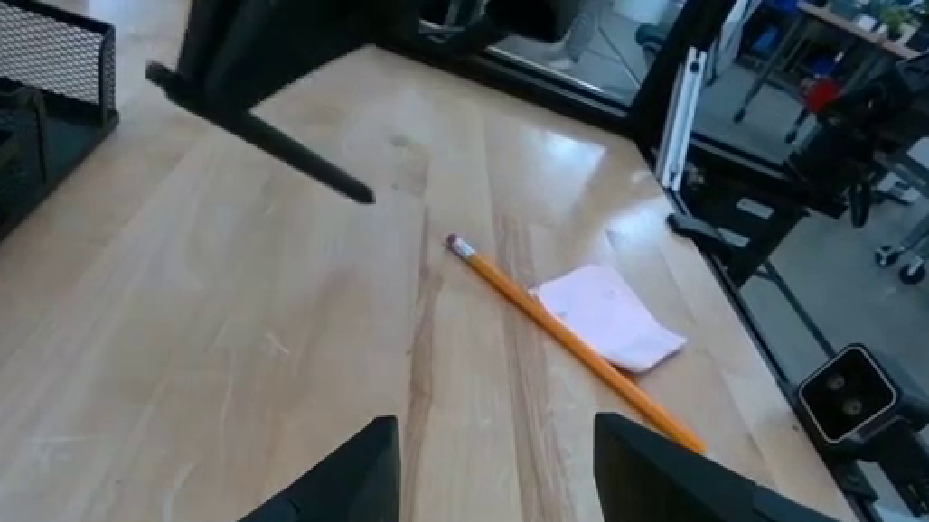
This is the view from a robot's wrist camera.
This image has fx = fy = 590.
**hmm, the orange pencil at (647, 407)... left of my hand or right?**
right

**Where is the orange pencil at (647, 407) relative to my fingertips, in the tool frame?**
right: 0.091 meters / down: 0.076 meters / forward: 0.158 meters

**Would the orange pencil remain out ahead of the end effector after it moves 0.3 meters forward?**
nope

